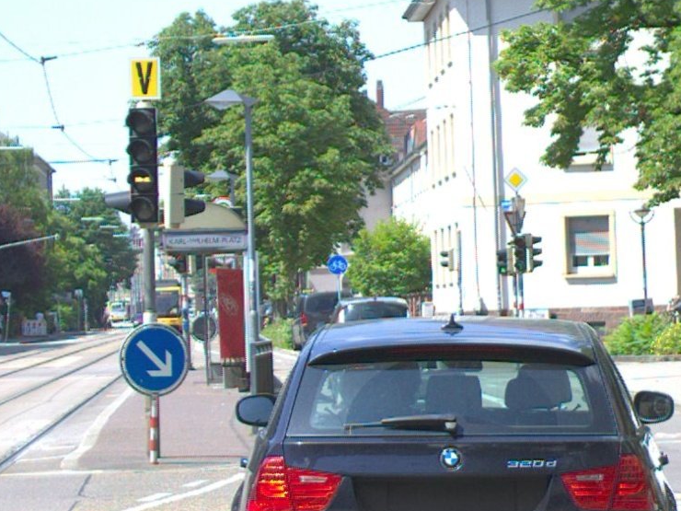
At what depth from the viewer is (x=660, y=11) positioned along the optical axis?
7731cm

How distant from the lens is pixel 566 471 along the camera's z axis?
1128 centimetres

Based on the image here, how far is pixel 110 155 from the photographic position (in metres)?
29.3

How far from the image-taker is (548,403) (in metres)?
12.0

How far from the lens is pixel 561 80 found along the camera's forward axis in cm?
7772

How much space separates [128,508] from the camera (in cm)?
2272

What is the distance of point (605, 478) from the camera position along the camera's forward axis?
448 inches

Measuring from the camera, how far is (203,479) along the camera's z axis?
26483mm

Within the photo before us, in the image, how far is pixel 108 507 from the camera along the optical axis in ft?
74.5
